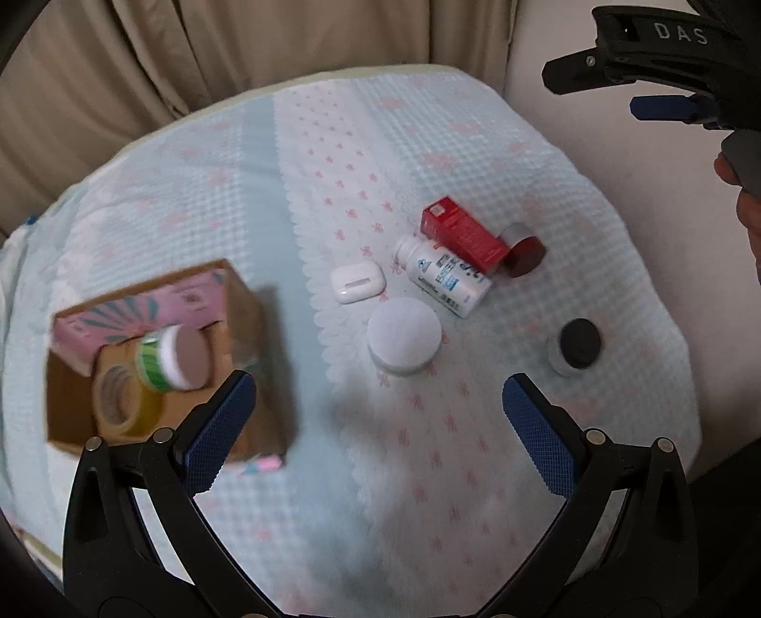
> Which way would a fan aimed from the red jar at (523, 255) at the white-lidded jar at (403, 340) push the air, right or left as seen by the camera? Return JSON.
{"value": "left"}
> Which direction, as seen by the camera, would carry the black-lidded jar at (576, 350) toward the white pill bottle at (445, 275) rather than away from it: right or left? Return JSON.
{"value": "left"}
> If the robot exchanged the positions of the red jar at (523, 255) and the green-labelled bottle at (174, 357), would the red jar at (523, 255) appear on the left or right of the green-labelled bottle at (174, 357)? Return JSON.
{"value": "left"}
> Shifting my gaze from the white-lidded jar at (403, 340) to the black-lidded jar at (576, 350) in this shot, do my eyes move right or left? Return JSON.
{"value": "right"}
